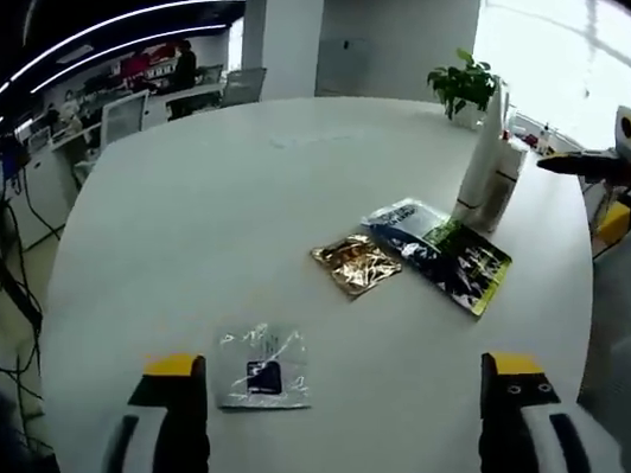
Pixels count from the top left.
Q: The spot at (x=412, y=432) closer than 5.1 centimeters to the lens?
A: no
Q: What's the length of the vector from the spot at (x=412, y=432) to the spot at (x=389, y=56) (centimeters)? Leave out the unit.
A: 316.5
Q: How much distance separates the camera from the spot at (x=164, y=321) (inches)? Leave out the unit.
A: 6.6
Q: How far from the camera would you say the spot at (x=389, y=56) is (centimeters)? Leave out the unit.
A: 225.0
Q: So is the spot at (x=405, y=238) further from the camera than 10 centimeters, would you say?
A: yes
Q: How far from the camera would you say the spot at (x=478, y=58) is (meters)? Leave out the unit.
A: 1.580
